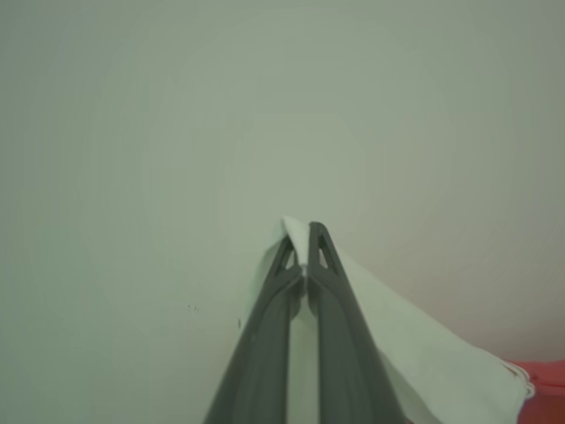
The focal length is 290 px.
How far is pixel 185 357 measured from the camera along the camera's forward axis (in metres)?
0.192

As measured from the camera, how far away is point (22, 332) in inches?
6.73

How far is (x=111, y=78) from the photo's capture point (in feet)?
0.565

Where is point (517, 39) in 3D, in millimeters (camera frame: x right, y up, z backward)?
(232, 172, -266)

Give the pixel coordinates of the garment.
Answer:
[430, 358]

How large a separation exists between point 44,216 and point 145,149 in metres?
0.069

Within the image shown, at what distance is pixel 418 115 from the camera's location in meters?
0.216

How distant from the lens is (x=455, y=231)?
23.1 cm

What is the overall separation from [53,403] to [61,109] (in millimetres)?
181

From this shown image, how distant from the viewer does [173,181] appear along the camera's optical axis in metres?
0.183

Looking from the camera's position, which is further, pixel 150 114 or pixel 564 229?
pixel 564 229

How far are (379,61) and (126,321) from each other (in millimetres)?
247

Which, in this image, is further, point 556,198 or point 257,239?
point 556,198

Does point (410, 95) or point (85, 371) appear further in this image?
point (410, 95)

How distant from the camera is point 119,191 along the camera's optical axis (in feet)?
0.582

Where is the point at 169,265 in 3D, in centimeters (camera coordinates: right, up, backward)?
(-7.2, -3.4, -18.6)

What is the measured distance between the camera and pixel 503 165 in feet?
0.844

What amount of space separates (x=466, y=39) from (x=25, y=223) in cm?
36.1
